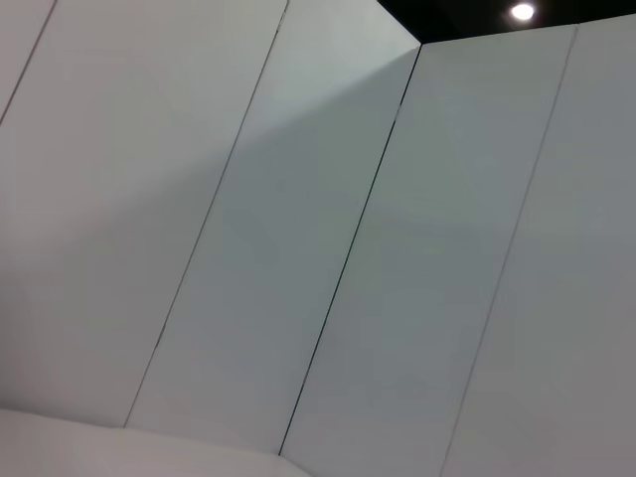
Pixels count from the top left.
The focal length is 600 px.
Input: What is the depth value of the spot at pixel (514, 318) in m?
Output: 1.11
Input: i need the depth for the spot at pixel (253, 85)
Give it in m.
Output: 1.23
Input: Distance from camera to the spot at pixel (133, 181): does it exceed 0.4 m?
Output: Yes.
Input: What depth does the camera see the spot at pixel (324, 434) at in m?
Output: 1.29
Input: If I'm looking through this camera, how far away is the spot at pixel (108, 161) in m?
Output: 1.05
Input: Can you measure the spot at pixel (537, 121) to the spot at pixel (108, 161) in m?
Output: 0.83
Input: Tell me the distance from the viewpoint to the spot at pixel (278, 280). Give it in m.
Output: 1.31
